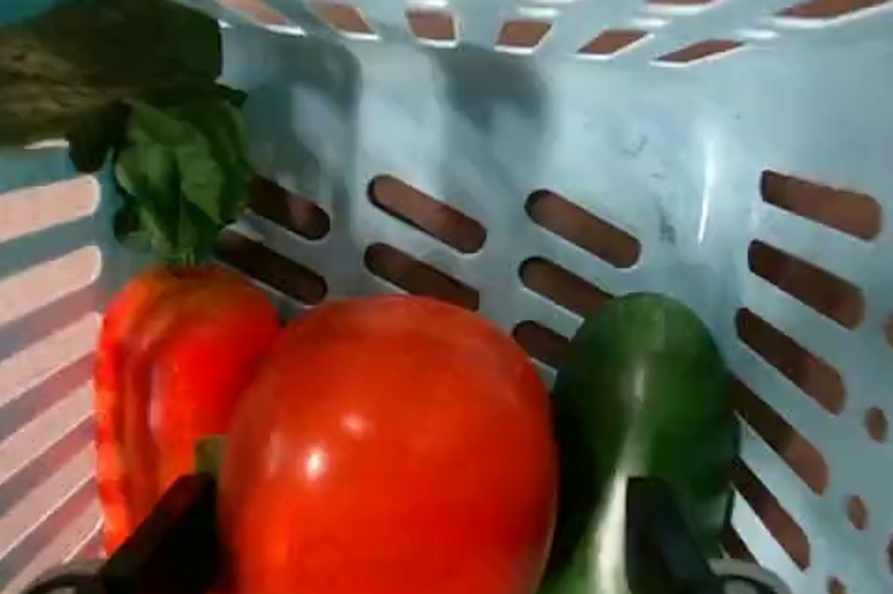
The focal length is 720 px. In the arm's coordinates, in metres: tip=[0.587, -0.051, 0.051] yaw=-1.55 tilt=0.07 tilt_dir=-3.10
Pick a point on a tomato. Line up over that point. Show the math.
Tomato: at (381, 492)
Where the gripper would land: (427, 486)
Gap right in the image ≈ -0.006 m
Gap up in the image ≈ 0.014 m
Image right, in the arm's axes = (cos(yaw), sin(yaw)) = (cos(-1.55), sin(-1.55)) = (0.021, -1.000)
Image up, in the arm's axes = (-sin(yaw), cos(yaw)) = (1.000, 0.021)
Move = gap right * image right + gap up * image up = -0.006 * (0.021, -1.000) + 0.014 * (1.000, 0.021) = (0.014, 0.006) m
New position = tip + move = (0.587, -0.051) + (0.014, 0.006) = (0.601, -0.045) m
Length of the move = sqrt(0.014^2 + 0.006^2) = 0.015 m
Lined up before the move (within 0.02 m)? 0.015 < 0.02, so yes
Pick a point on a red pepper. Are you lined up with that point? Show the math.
Red pepper: at (164, 360)
Where the gripper would land: (427, 486)
Gap right in the image ≈ -0.055 m
Gap up in the image ≈ 0.028 m
Image right, in the arm's axes = (cos(yaw), sin(yaw)) = (cos(-1.55), sin(-1.55)) = (0.021, -1.000)
Image up, in the arm's axes = (-sin(yaw), cos(yaw)) = (1.000, 0.021)
Move = gap right * image right + gap up * image up = -0.055 * (0.021, -1.000) + 0.028 * (1.000, 0.021) = (0.027, 0.056) m
New position = tip + move = (0.587, -0.051) + (0.027, 0.056) = (0.614, 0.005) m
Length of the move = sqrt(0.027^2 + 0.056^2) = 0.062 m
Lined up (within 0.02 m)? 0.062 >= 0.02, so no
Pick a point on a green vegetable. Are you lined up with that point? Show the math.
Green vegetable: at (644, 416)
Where the gripper would land: (427, 486)
Gap right in the image ≈ 0.048 m
Gap up in the image ≈ 0.012 m
Image right, in the arm's axes = (cos(yaw), sin(yaw)) = (cos(-1.55), sin(-1.55)) = (0.021, -1.000)
Image up, in the arm's axes = (-sin(yaw), cos(yaw)) = (1.000, 0.021)
Move = gap right * image right + gap up * image up = 0.048 * (0.021, -1.000) + 0.012 * (1.000, 0.021) = (0.013, -0.048) m
New position = tip + move = (0.587, -0.051) + (0.013, -0.048) = (0.600, -0.099) m
Length of the move = sqrt(0.013^2 + (-0.048)^2) = 0.050 m
Lined up (within 0.02 m)? 0.050 >= 0.02, so no
